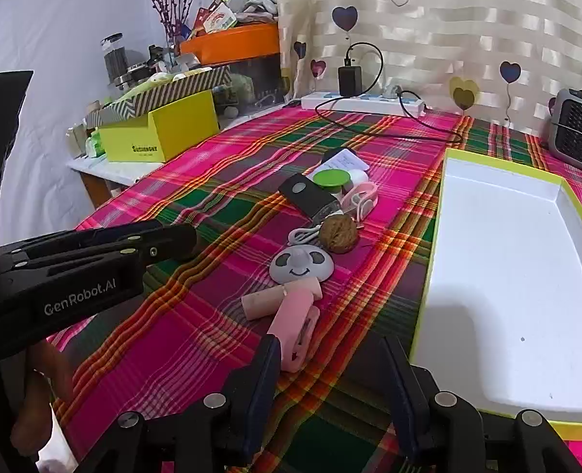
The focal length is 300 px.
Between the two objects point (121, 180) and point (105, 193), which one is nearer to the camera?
point (121, 180)

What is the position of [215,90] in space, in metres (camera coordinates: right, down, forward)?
(-0.192, -0.359, 0.659)

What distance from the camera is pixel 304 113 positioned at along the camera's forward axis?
0.589m

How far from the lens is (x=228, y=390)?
81mm

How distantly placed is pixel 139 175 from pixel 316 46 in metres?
0.499

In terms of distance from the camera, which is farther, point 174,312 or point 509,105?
point 509,105

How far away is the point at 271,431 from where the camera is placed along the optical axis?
126 millimetres

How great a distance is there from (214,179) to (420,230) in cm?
25.7

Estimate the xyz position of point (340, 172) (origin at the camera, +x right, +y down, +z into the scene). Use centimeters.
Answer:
(4.5, -5.9, 27.0)

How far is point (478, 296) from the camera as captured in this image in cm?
16.8

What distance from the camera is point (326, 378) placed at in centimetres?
14.7

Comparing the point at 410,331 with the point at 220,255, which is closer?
the point at 410,331

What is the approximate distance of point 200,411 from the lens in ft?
0.229

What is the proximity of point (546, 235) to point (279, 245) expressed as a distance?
0.249m

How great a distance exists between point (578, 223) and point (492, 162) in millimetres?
118

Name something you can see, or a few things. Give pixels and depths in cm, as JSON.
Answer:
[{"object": "pink gadget", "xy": [290, 312], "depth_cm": 16.1}, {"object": "shallow tray", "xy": [530, 291], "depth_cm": 16.1}]

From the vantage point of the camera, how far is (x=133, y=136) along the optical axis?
488 millimetres

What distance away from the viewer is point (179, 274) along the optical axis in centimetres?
23.4
